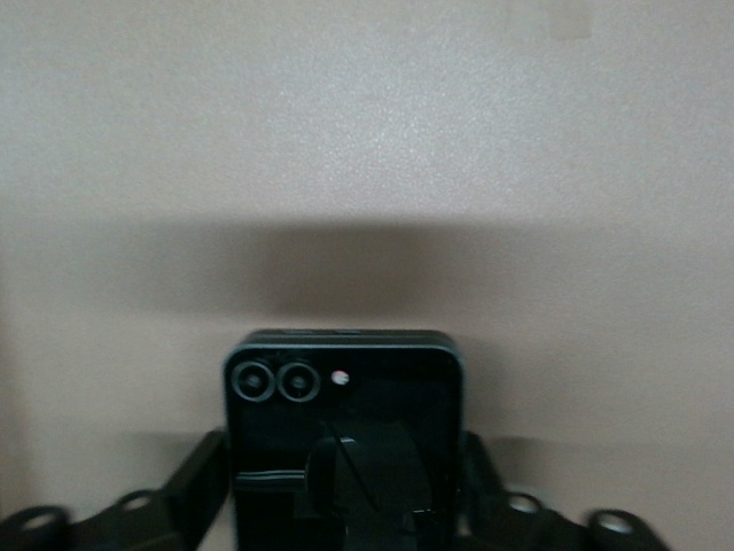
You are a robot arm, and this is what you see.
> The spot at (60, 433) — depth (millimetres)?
148 millimetres
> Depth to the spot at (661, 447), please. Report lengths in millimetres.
142 millimetres
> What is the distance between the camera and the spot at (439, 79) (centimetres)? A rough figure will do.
12 centimetres
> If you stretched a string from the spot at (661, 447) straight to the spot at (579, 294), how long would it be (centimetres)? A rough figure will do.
6 centimetres
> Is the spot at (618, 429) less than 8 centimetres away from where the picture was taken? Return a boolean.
False
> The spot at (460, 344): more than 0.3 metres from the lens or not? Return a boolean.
False
